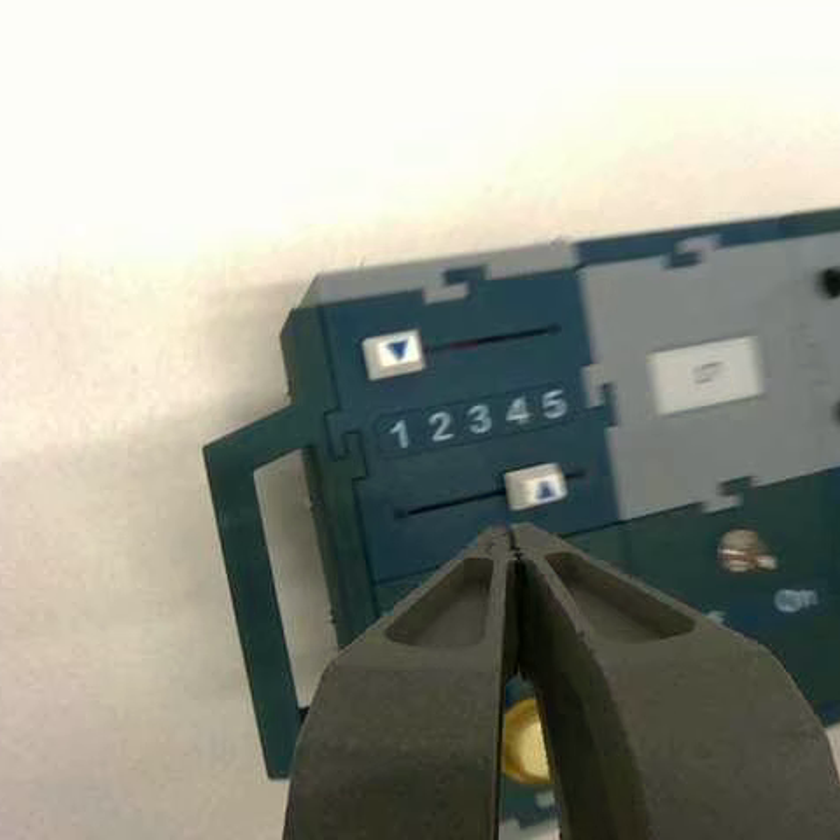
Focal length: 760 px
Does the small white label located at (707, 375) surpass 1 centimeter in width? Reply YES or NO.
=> YES.
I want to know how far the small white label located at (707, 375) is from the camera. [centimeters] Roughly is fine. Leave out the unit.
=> 30
